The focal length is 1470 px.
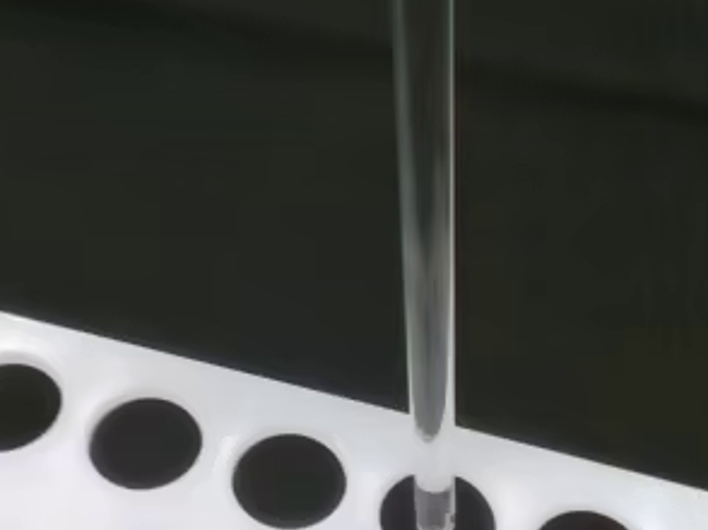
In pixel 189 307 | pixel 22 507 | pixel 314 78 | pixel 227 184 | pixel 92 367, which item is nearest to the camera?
pixel 22 507

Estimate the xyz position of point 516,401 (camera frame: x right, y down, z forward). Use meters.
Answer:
(0.044, 0.037, 0.403)

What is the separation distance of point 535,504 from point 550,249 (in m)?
0.169

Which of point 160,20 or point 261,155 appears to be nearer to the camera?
point 261,155

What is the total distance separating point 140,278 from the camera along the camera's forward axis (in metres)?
0.420

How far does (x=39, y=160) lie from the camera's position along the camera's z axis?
1.463ft

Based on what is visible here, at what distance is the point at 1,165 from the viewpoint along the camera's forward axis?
44.4 cm

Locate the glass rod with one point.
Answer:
(415,71)

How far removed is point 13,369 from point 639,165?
0.235 metres

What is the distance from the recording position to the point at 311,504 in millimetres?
286

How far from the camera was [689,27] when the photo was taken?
50.7 cm

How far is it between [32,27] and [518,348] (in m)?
0.196

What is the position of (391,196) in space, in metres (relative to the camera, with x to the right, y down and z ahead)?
(0.011, -0.021, 0.446)

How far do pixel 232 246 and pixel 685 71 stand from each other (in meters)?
0.170

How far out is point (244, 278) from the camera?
423mm

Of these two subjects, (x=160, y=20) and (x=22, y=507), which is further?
(x=160, y=20)

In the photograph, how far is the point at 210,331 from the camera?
0.410 metres

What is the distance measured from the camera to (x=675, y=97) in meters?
0.484
